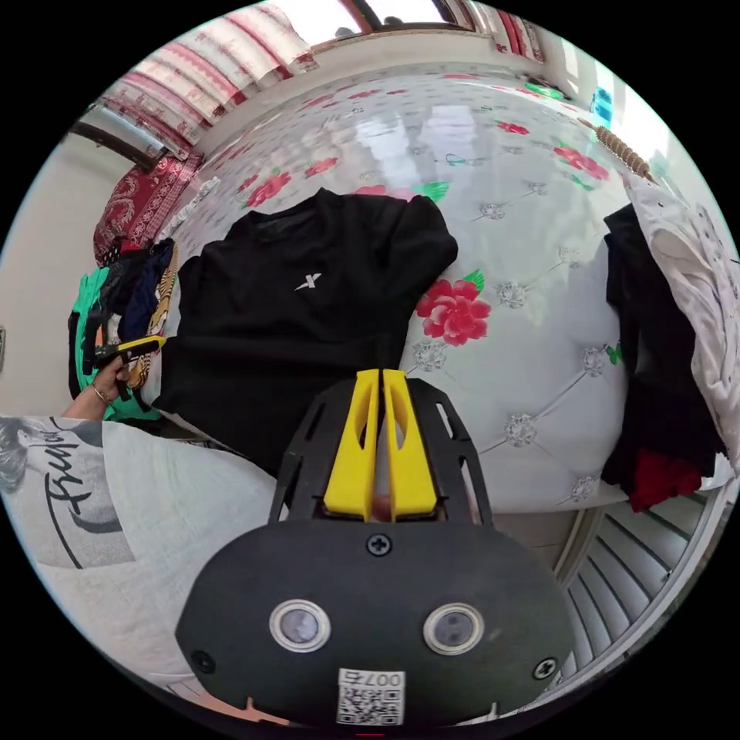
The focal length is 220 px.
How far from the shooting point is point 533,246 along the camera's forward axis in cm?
21.0

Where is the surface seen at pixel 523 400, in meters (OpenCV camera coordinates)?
(0.164, 0.023, 0.197)

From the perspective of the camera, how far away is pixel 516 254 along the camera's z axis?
21.6cm

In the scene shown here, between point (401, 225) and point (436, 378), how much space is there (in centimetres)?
21.0

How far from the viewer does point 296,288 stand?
306 millimetres

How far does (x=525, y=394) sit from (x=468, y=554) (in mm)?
214

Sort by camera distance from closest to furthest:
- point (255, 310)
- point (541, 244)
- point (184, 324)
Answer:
1. point (541, 244)
2. point (255, 310)
3. point (184, 324)

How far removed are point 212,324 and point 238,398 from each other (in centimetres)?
18.8

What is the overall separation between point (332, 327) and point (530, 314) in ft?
0.818

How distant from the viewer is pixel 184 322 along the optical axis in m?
0.416

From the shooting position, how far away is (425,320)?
0.805 ft

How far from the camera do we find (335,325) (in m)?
0.279

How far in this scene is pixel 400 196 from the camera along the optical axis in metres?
0.283

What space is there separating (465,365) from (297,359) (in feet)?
0.698

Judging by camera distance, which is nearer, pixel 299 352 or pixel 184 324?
pixel 299 352

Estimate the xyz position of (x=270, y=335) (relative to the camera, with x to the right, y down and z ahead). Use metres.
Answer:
(-0.157, -0.068, 0.314)

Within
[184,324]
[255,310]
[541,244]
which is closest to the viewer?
[541,244]

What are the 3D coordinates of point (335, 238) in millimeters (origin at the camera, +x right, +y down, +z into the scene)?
(-54, -217, 290)

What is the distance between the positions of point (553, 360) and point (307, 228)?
0.427 meters

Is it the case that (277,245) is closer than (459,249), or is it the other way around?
(459,249)

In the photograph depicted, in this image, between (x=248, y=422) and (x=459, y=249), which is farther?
(x=248, y=422)

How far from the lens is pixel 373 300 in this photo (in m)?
0.256

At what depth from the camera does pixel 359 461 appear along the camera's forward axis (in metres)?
0.072
